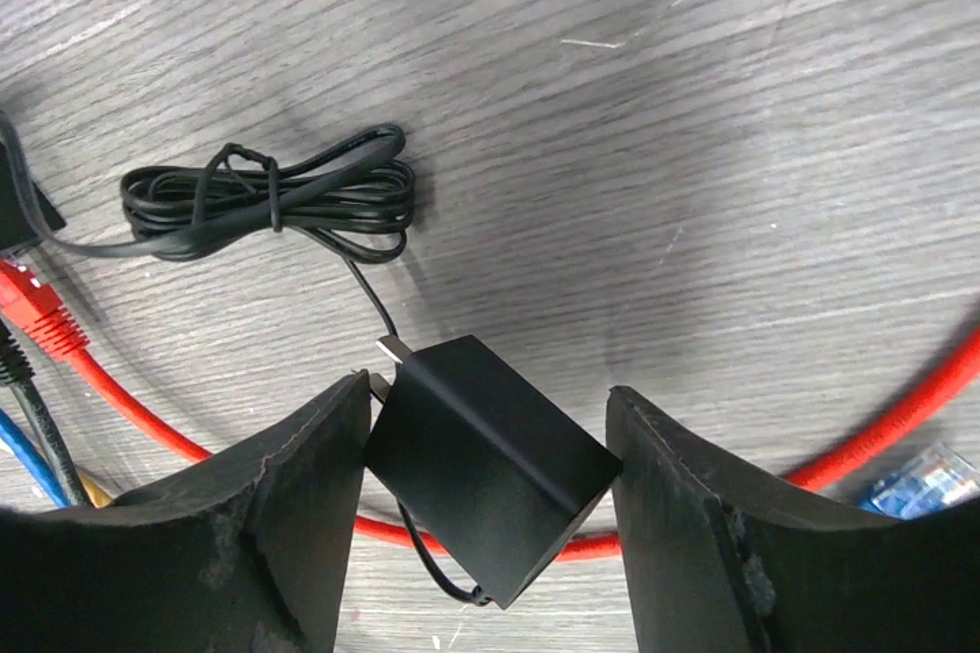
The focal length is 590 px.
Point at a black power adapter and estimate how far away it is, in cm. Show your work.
Position in the image: (487, 468)
Opposite edges: (390, 388), (567, 540)
Size in pixels = sqrt((567 - 390)^2 + (540 - 388)^2) = 233 px
Actual size: about 4.7 cm
Distance from the camera = focal length * actual size / size in pixels = 590 * 4.7 / 233 = 11.9 cm
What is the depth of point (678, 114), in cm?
12.1
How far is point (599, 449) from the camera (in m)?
0.12
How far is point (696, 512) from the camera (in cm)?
7.4
